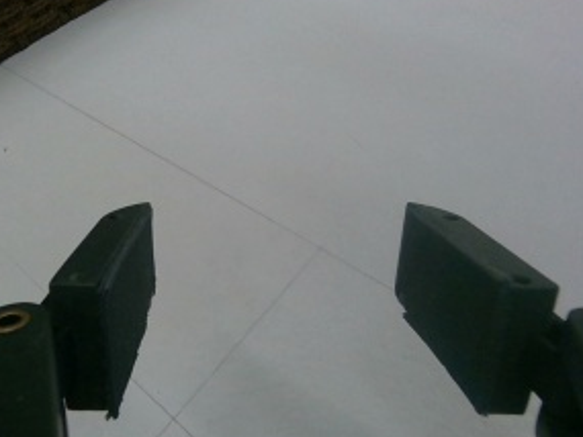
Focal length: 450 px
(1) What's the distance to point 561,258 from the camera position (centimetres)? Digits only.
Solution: 19.5
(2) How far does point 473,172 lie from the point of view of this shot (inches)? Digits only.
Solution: 8.9
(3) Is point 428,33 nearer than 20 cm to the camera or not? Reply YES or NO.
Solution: NO
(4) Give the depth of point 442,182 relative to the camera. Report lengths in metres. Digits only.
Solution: 0.223
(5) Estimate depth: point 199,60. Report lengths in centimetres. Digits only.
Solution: 29.6
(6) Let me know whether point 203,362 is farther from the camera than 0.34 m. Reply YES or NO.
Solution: NO
